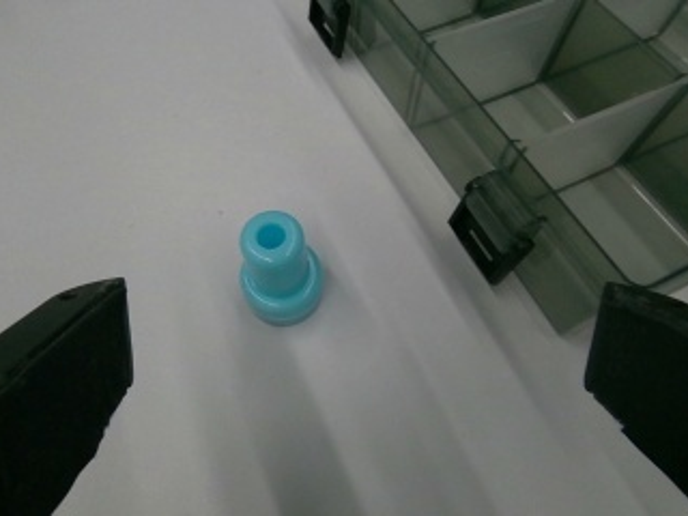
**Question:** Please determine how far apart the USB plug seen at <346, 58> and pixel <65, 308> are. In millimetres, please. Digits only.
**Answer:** not found

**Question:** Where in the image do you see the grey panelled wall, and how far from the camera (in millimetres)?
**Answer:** not in the image

